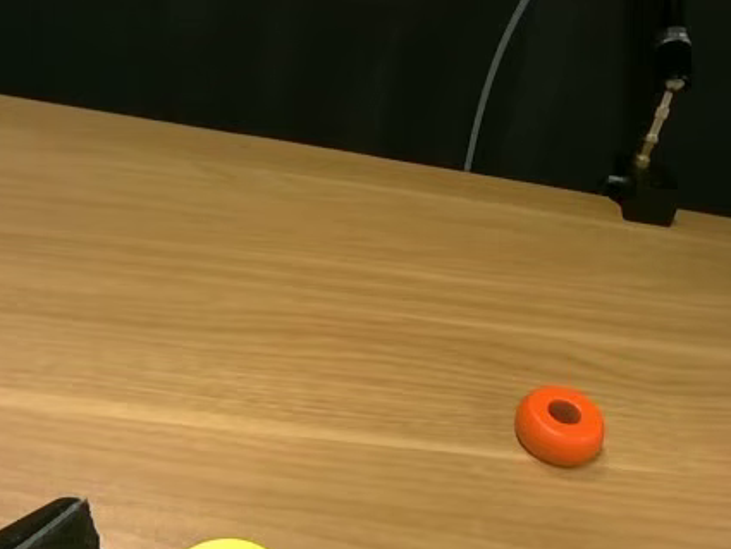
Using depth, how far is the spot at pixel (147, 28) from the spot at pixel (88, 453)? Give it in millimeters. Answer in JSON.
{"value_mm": 486}

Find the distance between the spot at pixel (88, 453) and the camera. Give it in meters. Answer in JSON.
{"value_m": 0.283}

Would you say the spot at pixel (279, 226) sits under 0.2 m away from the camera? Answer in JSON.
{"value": false}

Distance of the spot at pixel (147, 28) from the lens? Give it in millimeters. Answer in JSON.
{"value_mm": 652}

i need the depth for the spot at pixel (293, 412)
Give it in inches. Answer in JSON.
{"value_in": 12.7}

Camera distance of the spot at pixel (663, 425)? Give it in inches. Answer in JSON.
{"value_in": 13.8}

